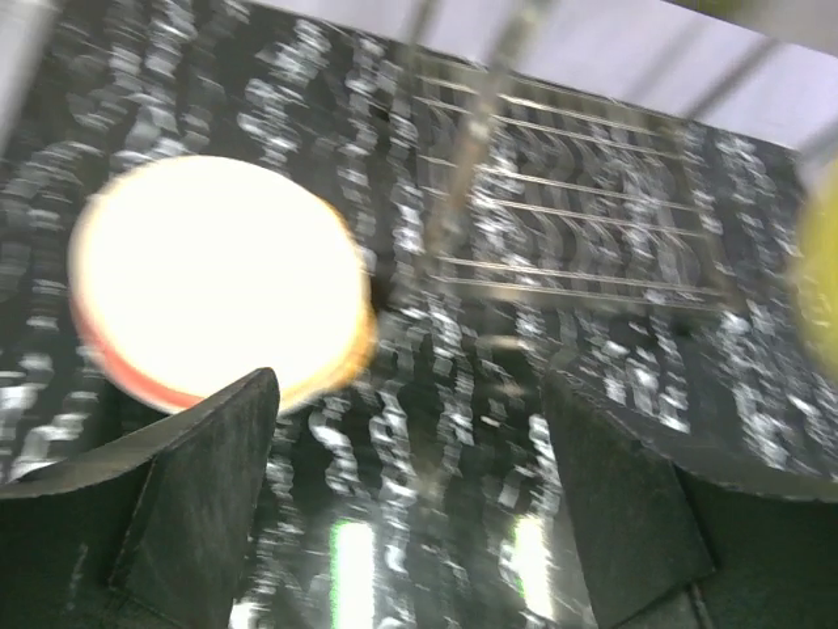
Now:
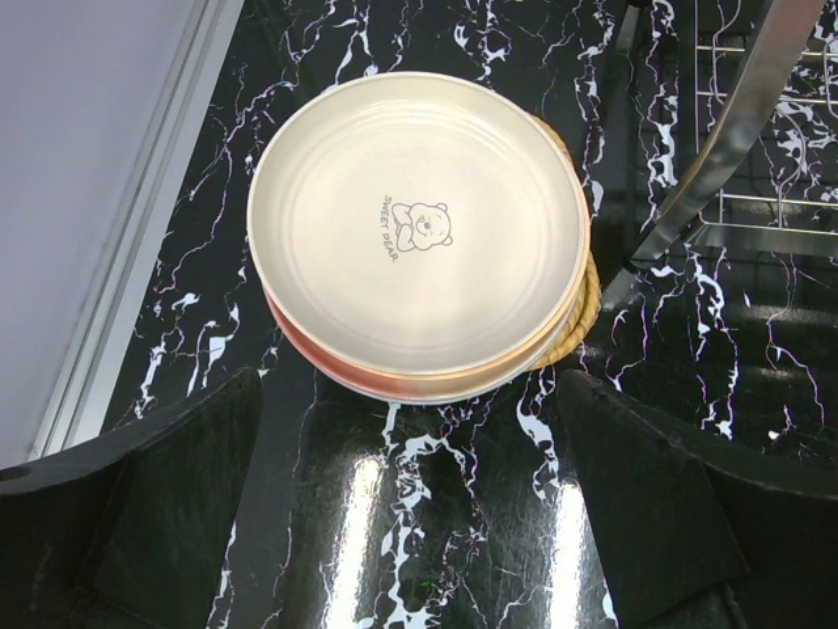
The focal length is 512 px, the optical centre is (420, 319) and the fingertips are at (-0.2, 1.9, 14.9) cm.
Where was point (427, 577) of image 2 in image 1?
[247, 571]
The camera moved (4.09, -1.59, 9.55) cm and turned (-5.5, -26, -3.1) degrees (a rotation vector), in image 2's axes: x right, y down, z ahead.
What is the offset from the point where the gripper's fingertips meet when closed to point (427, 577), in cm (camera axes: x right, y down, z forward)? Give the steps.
In image 1: (247, 571)
Lens distortion: small
Without the rotation = (247, 571) rotated by (5.5, 26, 3.1) degrees = (477, 499)
Parallax in y = 499 − 577 = -78 px
Pixels from centre = 499 − 319 = 180 px
Depth = (focal length × move down − pixels from centre × move ahead) ÷ parallax = (512 × (-1.59) − 180 × 9.55) ÷ (-78) = (-814.08 − 1719) ÷ (-78) = -2533.08 ÷ (-78) = 32.5 cm
Right of the camera ≈ 0.4 cm
Down from the camera ≈ 16.6 cm
From the fingertips = (right, down, depth) − fingertips = (0.4, 16.6, 32.5) − (-0.2, 1.9, 14.9) = (0.6, 14.7, 17.6) cm
If I closed now, would that point be between the fingertips? no
